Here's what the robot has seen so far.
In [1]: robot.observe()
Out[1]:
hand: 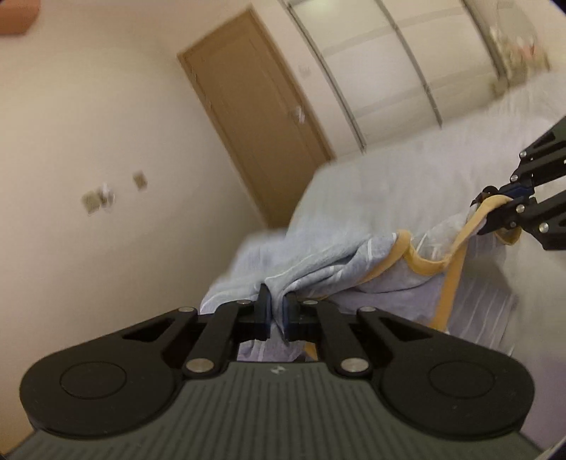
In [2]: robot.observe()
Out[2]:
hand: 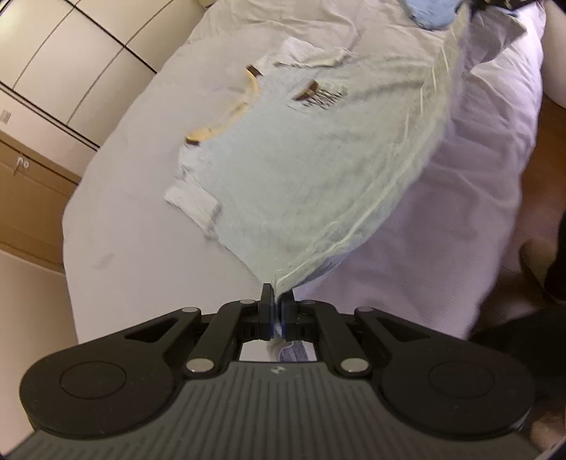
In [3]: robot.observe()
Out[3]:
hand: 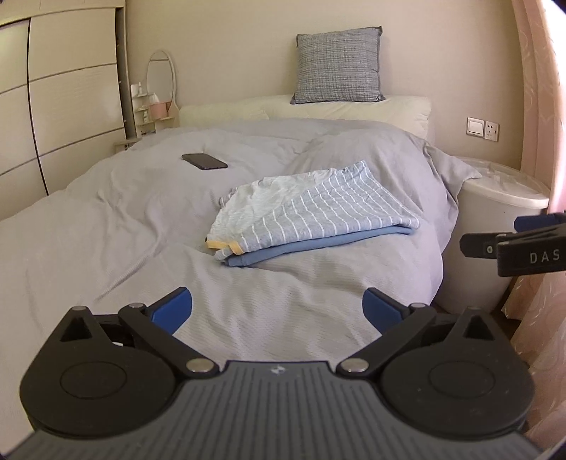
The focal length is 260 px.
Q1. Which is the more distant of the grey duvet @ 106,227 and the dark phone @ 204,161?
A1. The dark phone.

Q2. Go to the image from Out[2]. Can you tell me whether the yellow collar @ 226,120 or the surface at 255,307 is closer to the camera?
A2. The surface at 255,307.

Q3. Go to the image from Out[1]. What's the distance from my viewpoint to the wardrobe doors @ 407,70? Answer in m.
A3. 1.661 meters.

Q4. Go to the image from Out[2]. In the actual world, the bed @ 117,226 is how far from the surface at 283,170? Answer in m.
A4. 0.519 meters.

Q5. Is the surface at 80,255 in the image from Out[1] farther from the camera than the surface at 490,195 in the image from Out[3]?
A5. Yes.

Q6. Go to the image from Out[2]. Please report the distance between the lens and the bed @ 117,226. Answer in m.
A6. 0.640 meters.

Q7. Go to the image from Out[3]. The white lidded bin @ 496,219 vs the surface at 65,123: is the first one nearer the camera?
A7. Yes.

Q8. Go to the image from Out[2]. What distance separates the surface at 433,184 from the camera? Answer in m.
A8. 0.279 meters.

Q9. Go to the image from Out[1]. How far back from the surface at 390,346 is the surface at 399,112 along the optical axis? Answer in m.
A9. 1.742 meters.

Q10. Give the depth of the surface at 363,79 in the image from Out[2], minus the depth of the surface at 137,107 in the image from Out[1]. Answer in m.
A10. -0.929 meters.

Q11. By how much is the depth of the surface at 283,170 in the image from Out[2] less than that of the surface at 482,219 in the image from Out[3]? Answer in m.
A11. 0.213 meters.

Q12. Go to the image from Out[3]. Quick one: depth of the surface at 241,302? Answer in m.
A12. 0.293 meters.

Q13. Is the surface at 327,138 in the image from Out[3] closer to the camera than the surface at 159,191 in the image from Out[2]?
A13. No.

